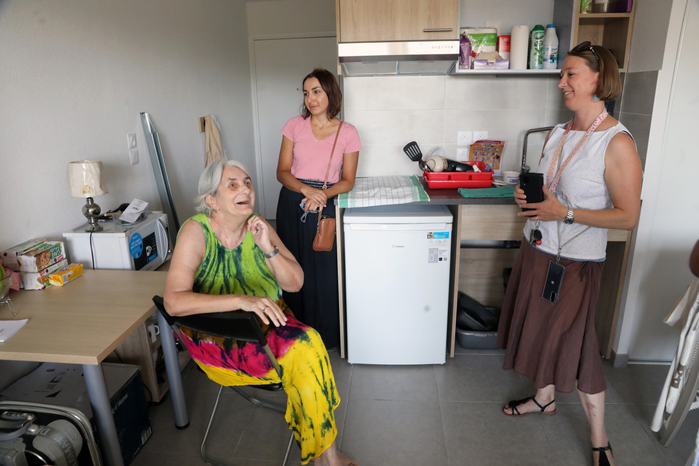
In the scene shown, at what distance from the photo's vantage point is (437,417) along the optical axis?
2.03 m

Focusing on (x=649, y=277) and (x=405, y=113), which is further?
(x=405, y=113)

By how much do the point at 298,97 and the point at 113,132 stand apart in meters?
2.58

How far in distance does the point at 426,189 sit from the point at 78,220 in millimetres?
1686

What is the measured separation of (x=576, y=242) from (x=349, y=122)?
1.61 metres

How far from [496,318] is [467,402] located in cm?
69

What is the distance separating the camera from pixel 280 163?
241 cm

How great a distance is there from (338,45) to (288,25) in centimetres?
252

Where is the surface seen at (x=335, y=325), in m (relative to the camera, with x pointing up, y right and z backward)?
(-0.51, -0.07, -2.52)

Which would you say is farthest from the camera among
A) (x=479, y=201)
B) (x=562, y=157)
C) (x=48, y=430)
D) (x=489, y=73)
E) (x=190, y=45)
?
(x=190, y=45)

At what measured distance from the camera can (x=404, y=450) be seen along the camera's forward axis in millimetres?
1847

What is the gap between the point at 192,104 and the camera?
128 inches

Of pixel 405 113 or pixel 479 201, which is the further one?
pixel 405 113

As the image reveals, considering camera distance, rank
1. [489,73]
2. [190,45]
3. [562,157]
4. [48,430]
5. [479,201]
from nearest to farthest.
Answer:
[48,430], [562,157], [479,201], [489,73], [190,45]

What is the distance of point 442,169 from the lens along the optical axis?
99.0 inches

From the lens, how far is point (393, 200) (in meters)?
2.20

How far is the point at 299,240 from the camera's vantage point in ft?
7.82

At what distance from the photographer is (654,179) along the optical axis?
213 centimetres

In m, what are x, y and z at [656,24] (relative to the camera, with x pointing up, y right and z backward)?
(0.94, 1.38, -2.06)

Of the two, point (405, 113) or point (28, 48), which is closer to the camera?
point (28, 48)

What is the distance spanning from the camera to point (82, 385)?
174cm

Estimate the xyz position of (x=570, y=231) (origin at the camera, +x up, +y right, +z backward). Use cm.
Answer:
(1, 80, -166)

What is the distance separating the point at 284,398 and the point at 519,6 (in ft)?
8.07
